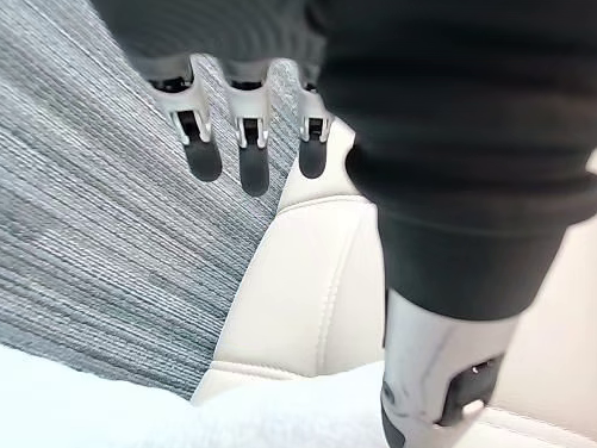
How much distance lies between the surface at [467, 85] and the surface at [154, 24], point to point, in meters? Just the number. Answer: 0.060
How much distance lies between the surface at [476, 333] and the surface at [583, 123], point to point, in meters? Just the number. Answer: 0.038
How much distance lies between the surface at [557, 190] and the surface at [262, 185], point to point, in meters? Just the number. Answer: 0.146
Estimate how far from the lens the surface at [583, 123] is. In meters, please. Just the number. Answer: 0.049
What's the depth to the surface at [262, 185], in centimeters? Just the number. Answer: 18.6
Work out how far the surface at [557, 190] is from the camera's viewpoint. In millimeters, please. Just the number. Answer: 52
